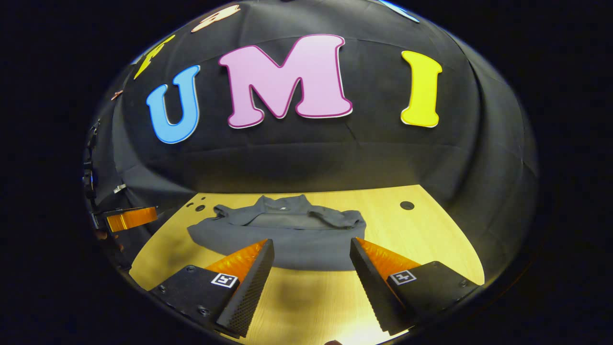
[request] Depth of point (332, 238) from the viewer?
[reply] 348 mm.
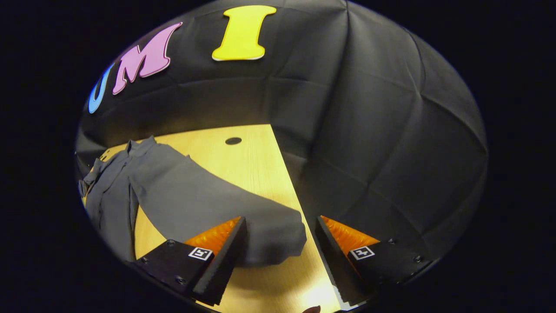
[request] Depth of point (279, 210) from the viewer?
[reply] 195 mm.
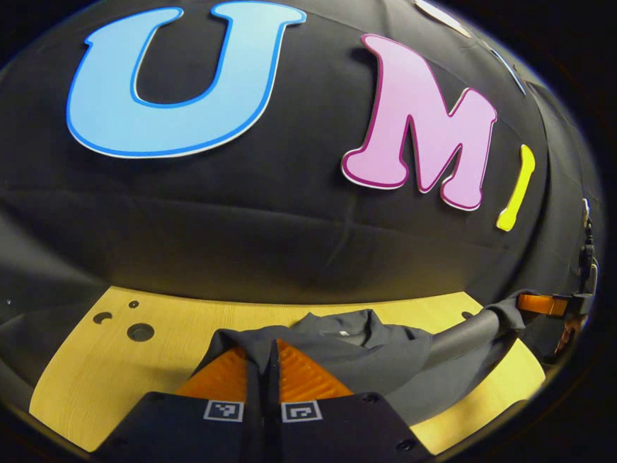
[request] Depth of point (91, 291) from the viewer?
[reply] 315 mm.
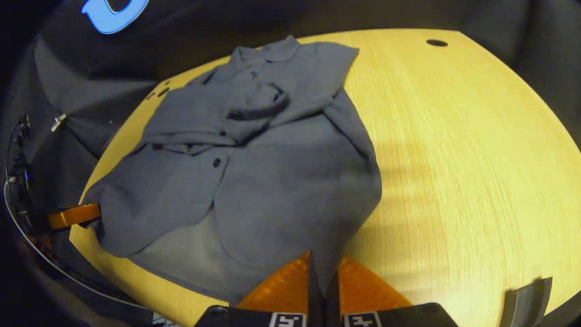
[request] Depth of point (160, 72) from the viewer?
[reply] 674 mm.
